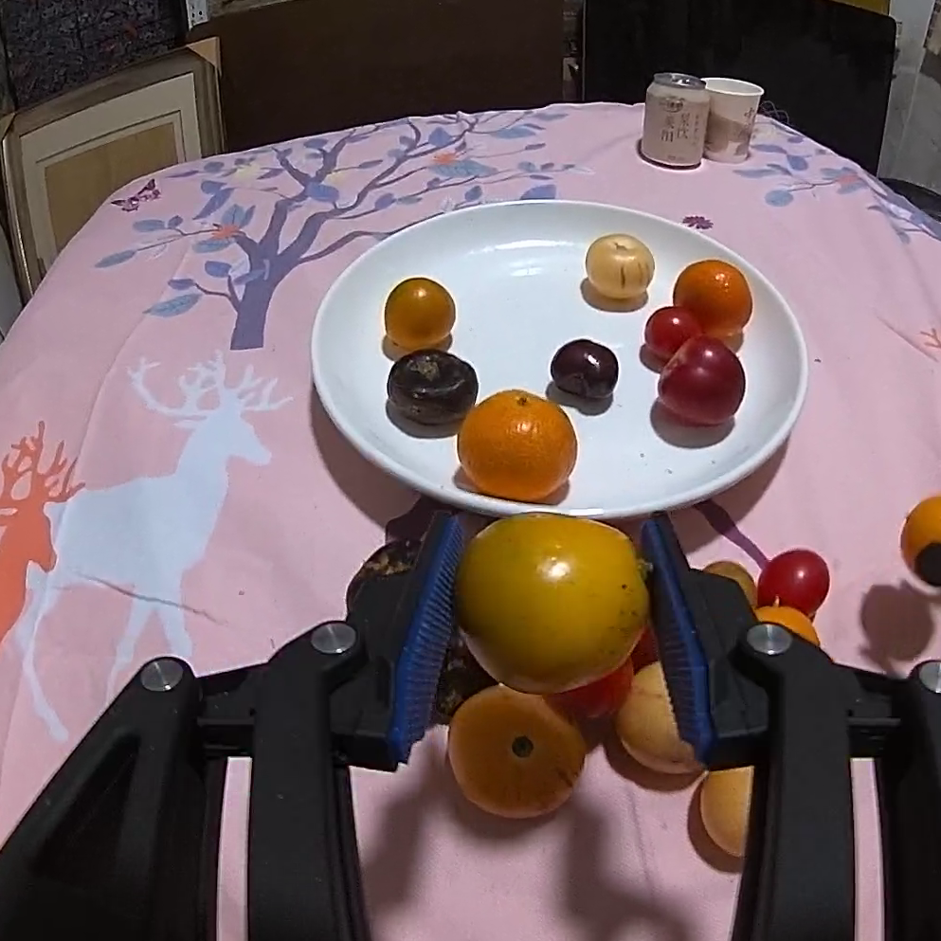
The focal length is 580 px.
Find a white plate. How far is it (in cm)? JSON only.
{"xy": [507, 259], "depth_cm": 37.6}
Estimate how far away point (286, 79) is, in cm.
110.5
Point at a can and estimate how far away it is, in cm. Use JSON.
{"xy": [676, 114], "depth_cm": 52.0}
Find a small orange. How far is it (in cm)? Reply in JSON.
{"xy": [517, 443], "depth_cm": 21.6}
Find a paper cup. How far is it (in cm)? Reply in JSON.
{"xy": [733, 100], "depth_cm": 52.9}
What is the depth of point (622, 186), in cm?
51.4
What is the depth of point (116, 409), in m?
0.262
